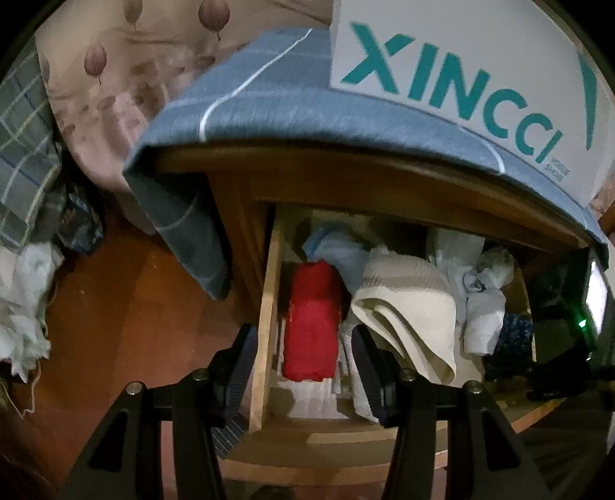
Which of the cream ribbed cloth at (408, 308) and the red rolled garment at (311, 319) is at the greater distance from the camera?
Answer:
the red rolled garment
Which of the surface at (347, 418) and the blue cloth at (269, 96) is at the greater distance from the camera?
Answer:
the surface at (347, 418)
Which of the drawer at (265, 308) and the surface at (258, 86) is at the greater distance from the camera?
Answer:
the drawer at (265, 308)
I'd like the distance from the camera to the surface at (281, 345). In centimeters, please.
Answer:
about 26.4 centimeters
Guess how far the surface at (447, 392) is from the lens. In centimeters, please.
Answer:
about 6.8 centimeters
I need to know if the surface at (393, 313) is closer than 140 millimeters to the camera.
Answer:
no
